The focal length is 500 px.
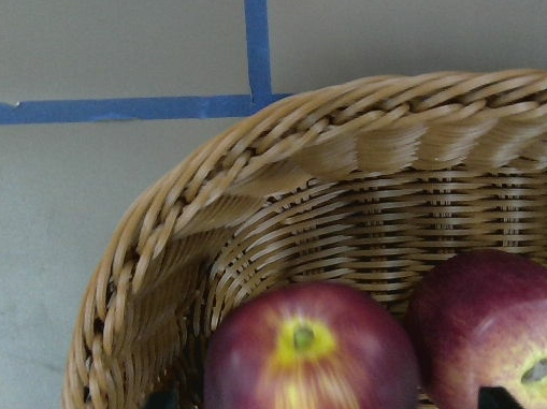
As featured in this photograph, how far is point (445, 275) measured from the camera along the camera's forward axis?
0.213 metres

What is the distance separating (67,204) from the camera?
234 millimetres

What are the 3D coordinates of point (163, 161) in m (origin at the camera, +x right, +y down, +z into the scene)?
(-0.050, -0.020, 0.233)

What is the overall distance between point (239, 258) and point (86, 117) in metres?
0.093

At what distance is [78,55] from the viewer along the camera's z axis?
0.223 m

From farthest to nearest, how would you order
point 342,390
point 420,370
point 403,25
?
point 403,25 → point 420,370 → point 342,390

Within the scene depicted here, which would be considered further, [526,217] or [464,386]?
[526,217]

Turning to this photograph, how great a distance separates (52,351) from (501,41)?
0.260 meters

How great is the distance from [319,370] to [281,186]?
81 millimetres

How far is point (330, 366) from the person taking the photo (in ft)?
0.541

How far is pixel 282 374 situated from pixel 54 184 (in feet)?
0.458

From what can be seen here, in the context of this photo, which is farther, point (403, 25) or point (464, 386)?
point (403, 25)

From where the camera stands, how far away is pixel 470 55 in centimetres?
23.1

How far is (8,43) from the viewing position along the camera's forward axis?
0.221 m

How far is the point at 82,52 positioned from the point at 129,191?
0.064m

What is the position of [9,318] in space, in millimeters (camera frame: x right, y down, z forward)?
(-127, 55, 241)

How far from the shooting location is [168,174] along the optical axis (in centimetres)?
16.9

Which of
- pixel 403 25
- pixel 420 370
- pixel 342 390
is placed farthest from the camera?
pixel 403 25

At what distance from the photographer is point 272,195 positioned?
222 mm

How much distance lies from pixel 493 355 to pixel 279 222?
103 millimetres

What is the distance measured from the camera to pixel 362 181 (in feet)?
0.741

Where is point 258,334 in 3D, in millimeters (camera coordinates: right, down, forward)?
(-5, 46, 174)

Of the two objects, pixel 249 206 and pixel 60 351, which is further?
pixel 60 351
